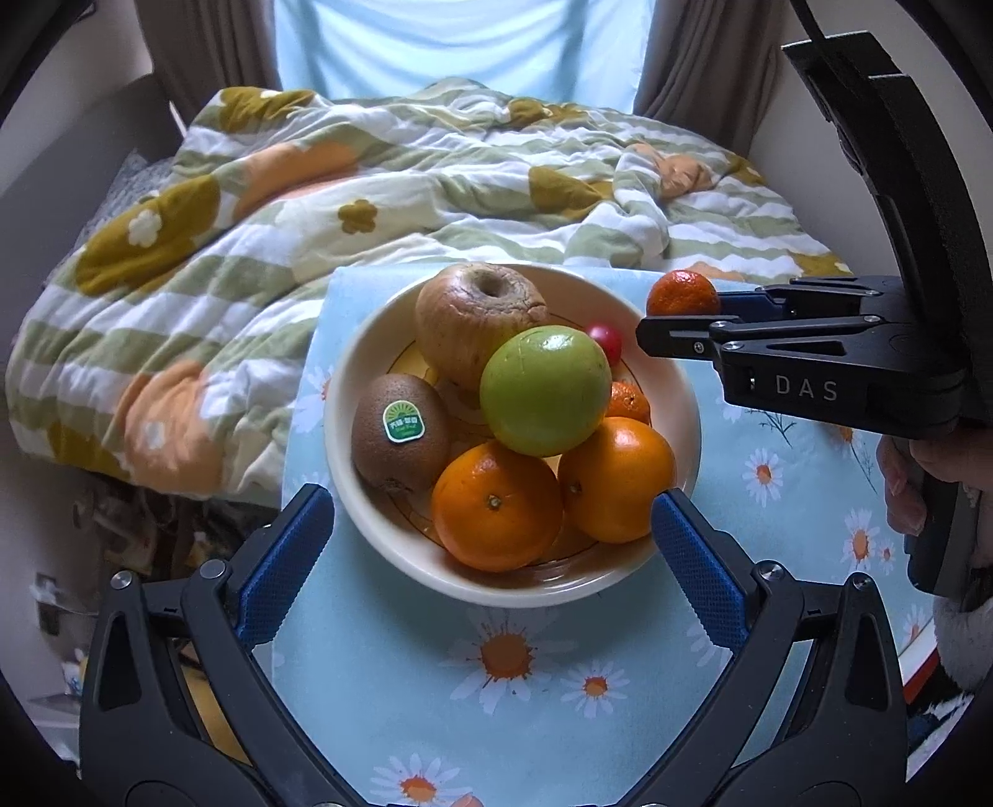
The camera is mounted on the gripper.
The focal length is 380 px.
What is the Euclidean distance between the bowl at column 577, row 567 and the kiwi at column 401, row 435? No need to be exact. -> 10 centimetres
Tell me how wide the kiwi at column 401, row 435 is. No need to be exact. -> 5 centimetres
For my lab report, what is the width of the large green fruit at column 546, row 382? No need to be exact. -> 5 centimetres
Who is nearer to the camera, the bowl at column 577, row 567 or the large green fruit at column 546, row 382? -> the large green fruit
